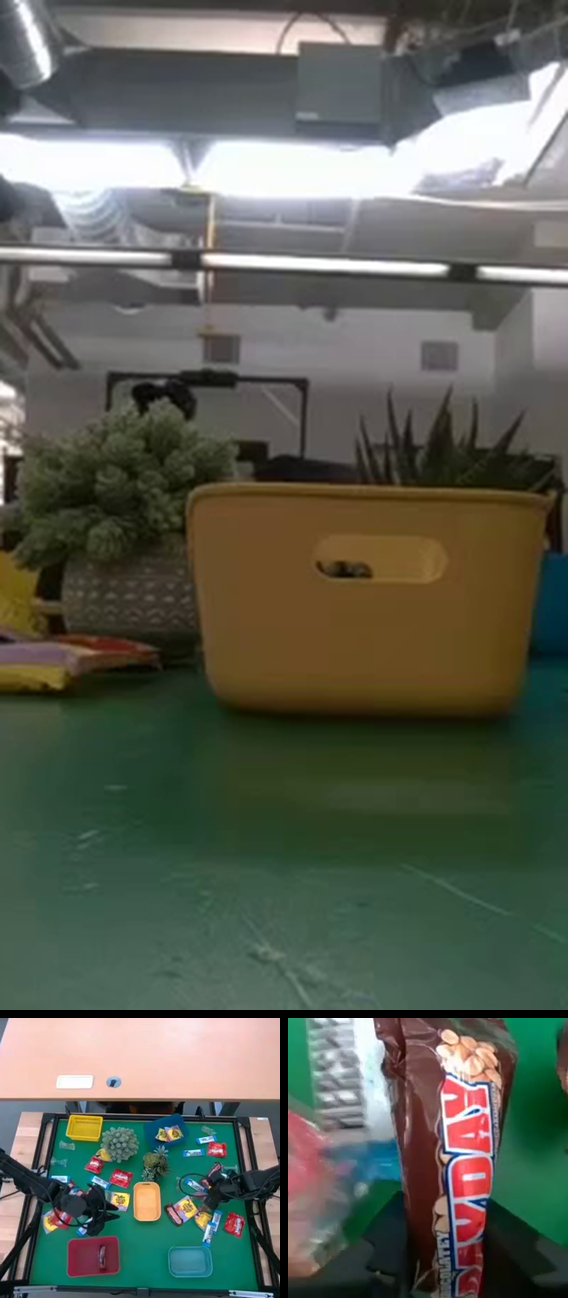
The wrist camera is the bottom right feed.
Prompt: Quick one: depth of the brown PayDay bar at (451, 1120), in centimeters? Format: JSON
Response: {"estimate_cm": 7.6}

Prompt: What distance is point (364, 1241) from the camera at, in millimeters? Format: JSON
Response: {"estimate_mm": 70}

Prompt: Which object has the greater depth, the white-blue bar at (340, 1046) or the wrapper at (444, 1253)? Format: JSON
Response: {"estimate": "white-blue bar"}

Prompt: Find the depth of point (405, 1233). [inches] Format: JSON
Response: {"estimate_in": 3.0}

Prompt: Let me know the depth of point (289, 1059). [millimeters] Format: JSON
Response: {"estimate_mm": 108}

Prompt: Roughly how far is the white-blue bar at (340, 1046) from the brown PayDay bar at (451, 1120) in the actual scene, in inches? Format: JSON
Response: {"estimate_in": 2.0}

